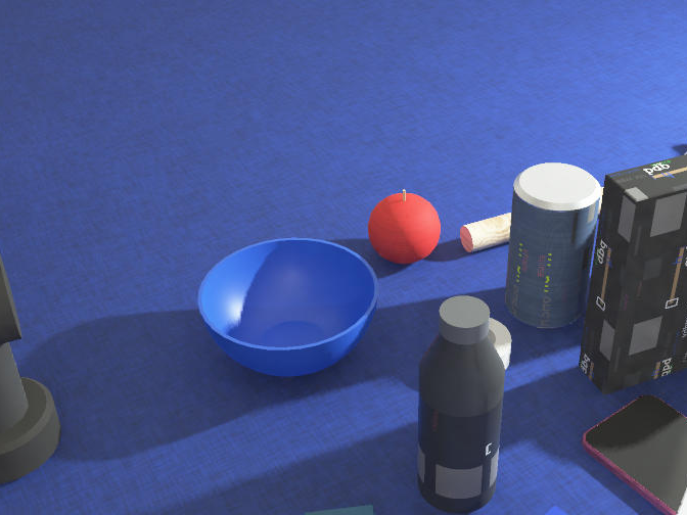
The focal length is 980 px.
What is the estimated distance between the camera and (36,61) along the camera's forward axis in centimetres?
124.0

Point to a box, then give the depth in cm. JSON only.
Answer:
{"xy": [658, 267], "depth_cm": 67.3}

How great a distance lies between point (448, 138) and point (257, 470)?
0.487 m

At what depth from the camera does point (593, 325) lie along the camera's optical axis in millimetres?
721

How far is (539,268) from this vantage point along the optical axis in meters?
0.759

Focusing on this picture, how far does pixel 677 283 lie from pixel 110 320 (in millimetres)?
452

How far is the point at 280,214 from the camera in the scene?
0.946m

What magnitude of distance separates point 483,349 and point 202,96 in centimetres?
66.1

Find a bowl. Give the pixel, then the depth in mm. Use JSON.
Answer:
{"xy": [288, 305], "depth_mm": 819}

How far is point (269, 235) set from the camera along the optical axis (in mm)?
917

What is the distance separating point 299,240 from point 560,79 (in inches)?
19.37

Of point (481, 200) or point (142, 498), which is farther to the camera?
point (481, 200)

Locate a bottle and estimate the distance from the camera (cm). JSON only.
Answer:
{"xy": [460, 410], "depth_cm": 59.4}

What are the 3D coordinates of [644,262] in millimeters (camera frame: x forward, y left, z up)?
(664, -205, -3)

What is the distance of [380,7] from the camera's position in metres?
1.344

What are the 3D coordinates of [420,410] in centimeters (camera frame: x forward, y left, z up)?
(62.1, -4.9, -9.7)

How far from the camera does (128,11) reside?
136.1cm

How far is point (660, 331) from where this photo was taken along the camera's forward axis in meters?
0.714
